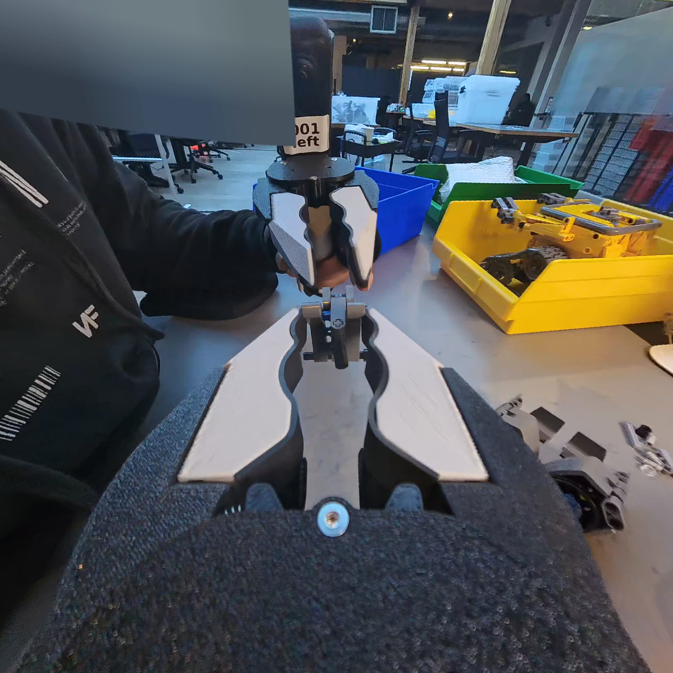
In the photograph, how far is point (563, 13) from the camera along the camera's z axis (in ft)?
14.488

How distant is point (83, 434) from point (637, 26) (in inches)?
253.40

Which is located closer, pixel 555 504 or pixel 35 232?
pixel 555 504

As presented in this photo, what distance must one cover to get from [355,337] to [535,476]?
97mm

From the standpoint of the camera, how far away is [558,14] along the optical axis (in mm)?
4623

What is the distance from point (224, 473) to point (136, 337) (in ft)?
0.749

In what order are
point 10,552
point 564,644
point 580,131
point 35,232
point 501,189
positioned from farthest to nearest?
point 580,131 > point 501,189 > point 35,232 > point 10,552 > point 564,644

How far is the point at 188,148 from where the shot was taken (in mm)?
3919

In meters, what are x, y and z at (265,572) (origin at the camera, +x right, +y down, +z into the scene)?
(-0.011, 0.038, 0.045)

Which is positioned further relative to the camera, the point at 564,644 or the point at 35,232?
the point at 35,232

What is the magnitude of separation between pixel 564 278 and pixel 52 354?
0.427m

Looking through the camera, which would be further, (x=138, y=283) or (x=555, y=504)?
(x=138, y=283)

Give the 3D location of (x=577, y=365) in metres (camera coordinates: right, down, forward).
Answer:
(0.263, 0.031, 0.308)

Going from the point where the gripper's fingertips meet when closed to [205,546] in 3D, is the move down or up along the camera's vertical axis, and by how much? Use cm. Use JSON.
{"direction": "down", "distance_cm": 5.0}

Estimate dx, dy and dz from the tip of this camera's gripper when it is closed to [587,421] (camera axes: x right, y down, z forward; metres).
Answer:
(0.224, 0.090, 0.099)

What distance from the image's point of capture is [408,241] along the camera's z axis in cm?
57.8

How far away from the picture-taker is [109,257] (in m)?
0.240

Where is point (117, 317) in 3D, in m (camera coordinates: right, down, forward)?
(-0.175, -0.015, 0.226)

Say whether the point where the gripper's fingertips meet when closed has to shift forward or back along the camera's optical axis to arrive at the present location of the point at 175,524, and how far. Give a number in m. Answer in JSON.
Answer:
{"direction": "back", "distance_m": 0.098}

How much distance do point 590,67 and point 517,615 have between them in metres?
6.640

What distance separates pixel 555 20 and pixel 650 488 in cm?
777.2

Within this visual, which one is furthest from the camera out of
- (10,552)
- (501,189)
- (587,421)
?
(501,189)

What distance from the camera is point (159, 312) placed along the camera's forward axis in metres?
0.354

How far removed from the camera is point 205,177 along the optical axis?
3.921 m

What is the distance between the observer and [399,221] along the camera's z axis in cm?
49.9

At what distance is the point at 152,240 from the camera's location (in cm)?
33.5

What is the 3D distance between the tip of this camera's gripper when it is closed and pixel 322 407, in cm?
12.9
